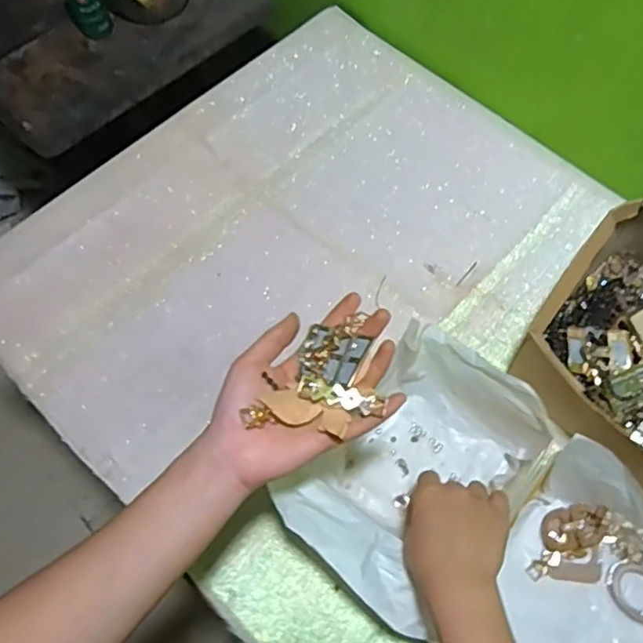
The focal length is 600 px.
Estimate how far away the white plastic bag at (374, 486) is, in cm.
51.0
